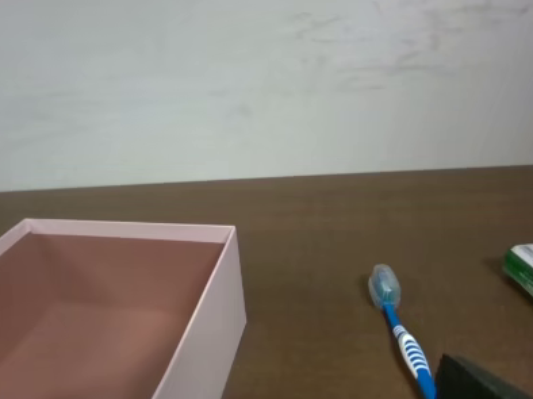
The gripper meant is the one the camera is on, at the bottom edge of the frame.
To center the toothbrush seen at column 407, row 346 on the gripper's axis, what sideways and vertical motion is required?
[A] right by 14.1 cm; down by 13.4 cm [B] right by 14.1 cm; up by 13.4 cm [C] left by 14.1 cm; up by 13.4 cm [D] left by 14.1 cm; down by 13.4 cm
A
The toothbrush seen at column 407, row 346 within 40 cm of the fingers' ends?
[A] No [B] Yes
B
